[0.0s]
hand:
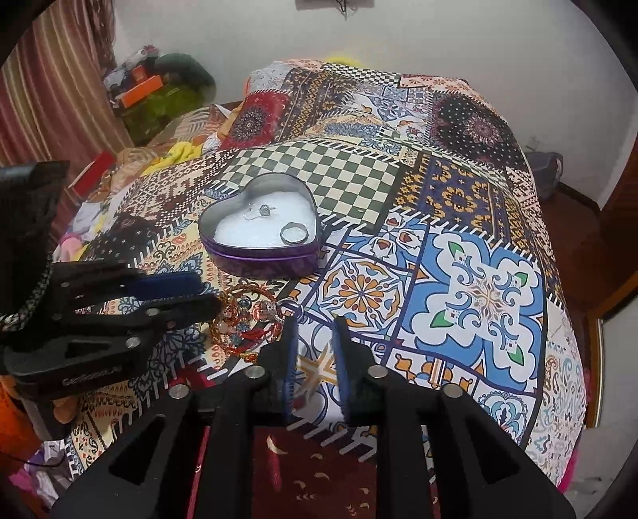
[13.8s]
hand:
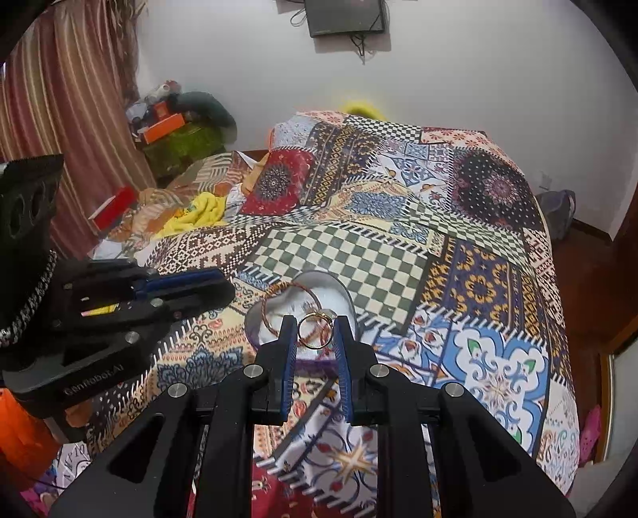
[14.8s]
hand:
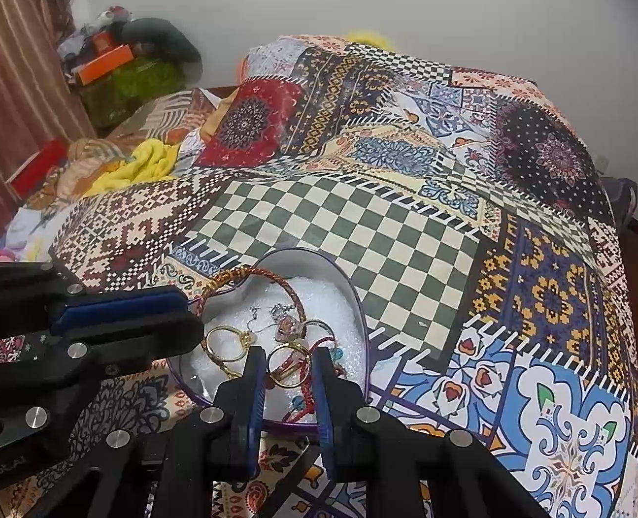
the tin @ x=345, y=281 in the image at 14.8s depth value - 157 mm.
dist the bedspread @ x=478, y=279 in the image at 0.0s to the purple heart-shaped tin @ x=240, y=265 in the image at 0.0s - 193 mm.
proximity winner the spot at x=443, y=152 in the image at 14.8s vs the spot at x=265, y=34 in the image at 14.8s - The spot at x=443, y=152 in the image at 14.8s.
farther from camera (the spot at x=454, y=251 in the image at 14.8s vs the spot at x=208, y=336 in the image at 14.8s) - The spot at x=454, y=251 in the image at 14.8s.
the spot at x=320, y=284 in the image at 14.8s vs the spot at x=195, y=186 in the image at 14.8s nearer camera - The spot at x=320, y=284 in the image at 14.8s.
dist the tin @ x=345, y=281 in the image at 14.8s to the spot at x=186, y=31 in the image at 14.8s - 1769 mm.
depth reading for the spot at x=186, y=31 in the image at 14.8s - 1190 mm.
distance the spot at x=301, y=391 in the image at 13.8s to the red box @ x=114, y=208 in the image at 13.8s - 1283 mm.
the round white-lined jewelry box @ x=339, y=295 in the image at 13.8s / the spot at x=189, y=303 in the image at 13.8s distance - 141 mm.
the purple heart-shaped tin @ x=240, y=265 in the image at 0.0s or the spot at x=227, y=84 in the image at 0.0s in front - The purple heart-shaped tin @ x=240, y=265 in the image at 0.0s.
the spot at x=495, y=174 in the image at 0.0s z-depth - 356 mm.
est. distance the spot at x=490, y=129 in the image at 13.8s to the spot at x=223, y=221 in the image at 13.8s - 1399 mm.
